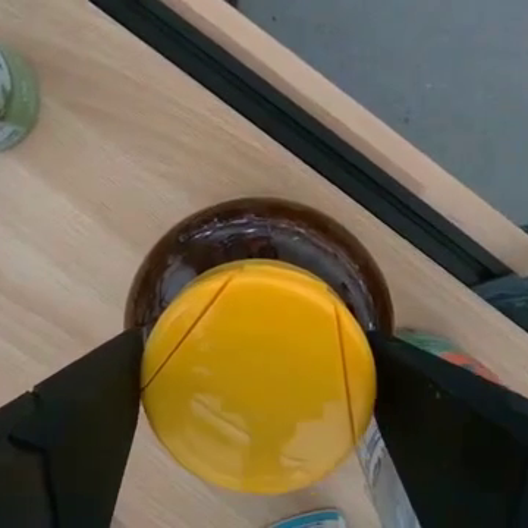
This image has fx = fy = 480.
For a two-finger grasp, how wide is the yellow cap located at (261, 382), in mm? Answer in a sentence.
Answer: The yellow cap located at (261, 382) has a width of 44 millimetres.
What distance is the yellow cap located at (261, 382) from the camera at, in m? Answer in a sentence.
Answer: The yellow cap located at (261, 382) lies at roughly 0.088 metres from the camera.
